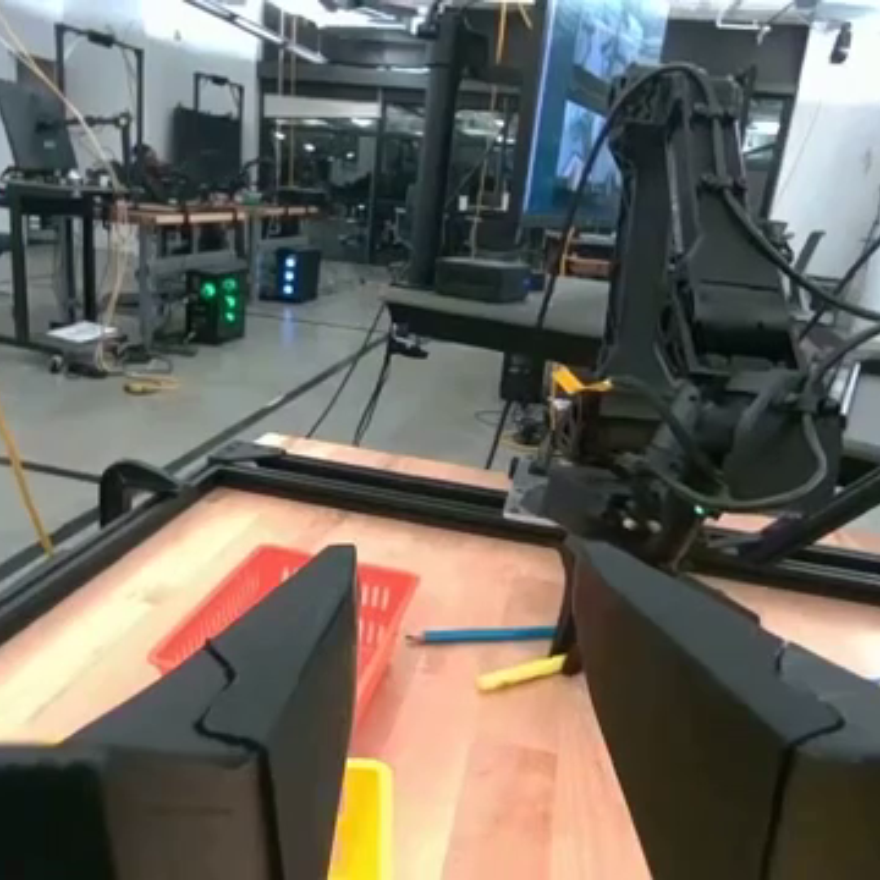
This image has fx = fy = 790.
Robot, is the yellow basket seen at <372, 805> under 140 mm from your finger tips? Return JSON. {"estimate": false}
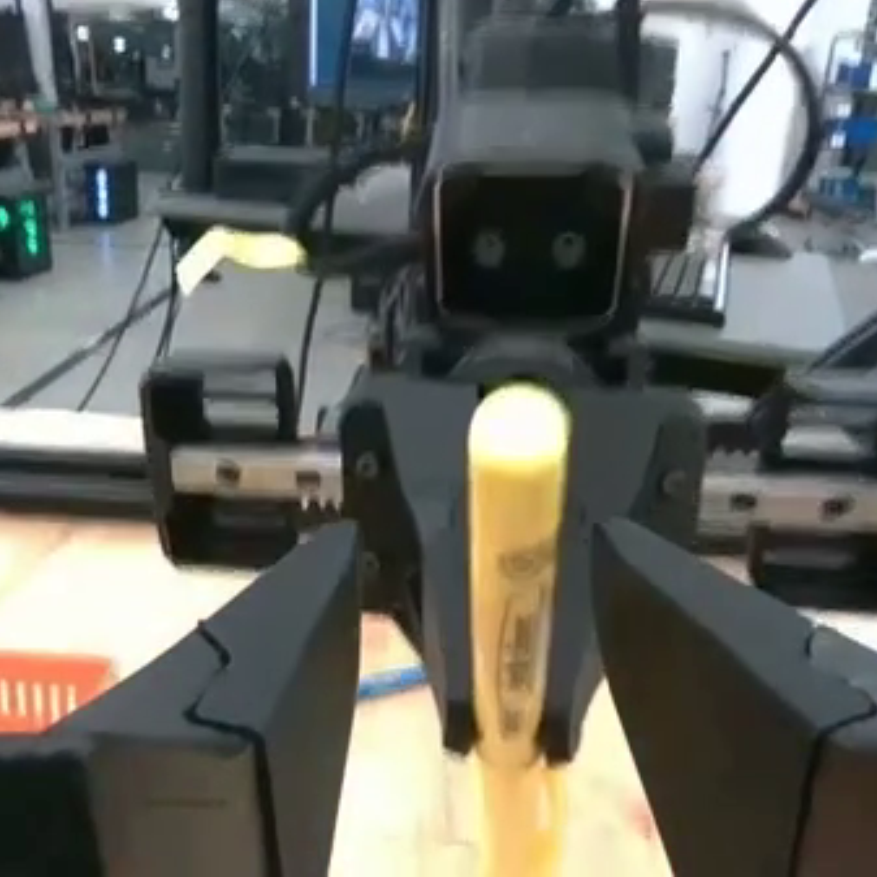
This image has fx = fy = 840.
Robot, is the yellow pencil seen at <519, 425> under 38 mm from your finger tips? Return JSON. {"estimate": true}
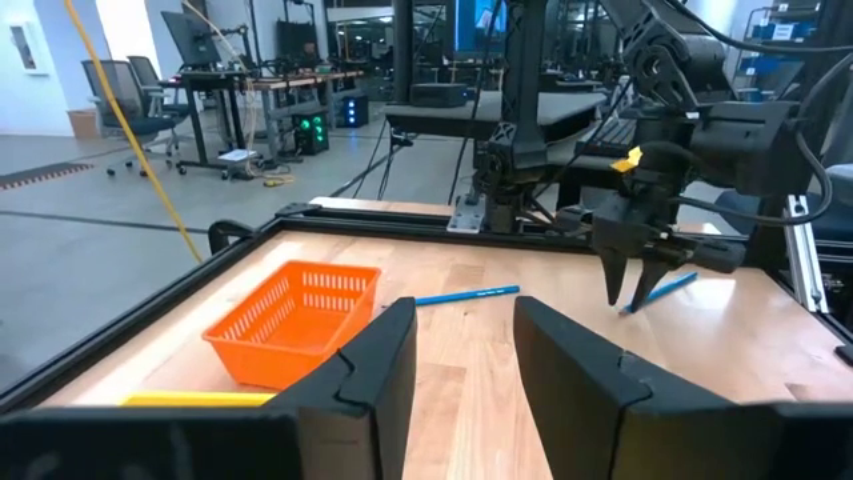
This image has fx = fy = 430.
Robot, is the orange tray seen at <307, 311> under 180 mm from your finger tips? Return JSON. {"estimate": false}
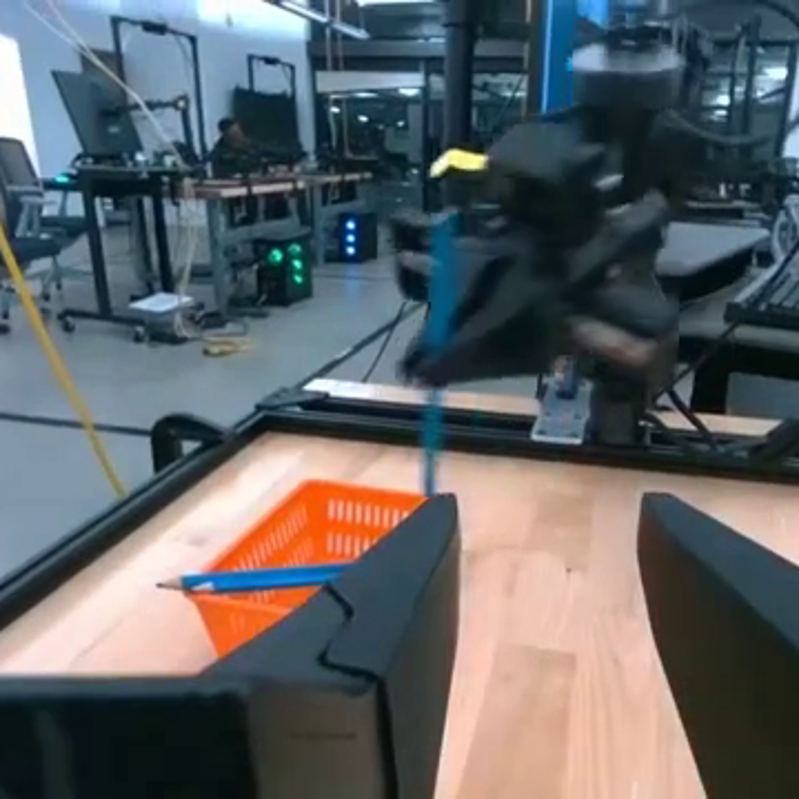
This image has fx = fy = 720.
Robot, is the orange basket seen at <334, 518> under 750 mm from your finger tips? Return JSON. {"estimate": true}
